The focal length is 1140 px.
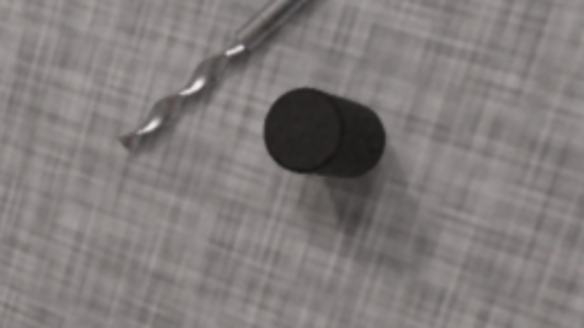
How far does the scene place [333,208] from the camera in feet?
0.982

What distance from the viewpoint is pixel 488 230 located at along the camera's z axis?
28.6 cm

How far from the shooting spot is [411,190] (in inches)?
11.53

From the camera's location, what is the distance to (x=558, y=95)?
0.282 meters

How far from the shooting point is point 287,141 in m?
0.264

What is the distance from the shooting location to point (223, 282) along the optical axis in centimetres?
30.9

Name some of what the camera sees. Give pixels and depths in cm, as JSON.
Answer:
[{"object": "cylinder", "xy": [322, 135], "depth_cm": 26.1}]
